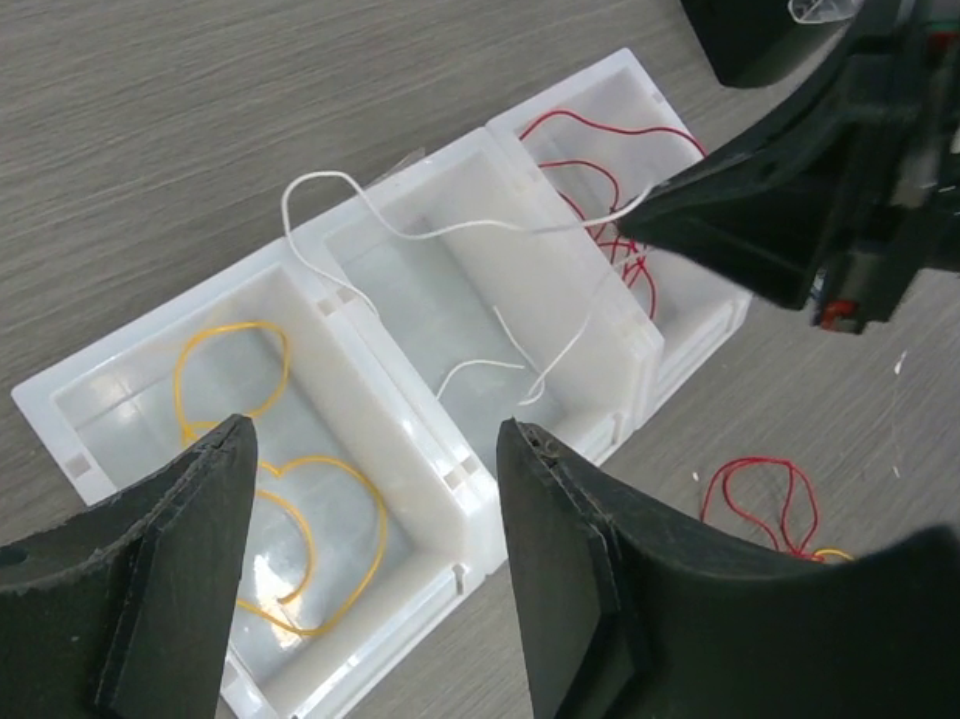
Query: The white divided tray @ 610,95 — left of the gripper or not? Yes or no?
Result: No.
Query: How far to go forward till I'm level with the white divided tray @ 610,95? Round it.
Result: Roughly 28 centimeters ahead of the tips.
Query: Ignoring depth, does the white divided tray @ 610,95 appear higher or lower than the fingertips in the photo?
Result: The white divided tray @ 610,95 is higher in the photo.
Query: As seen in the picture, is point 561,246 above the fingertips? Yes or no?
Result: Yes.
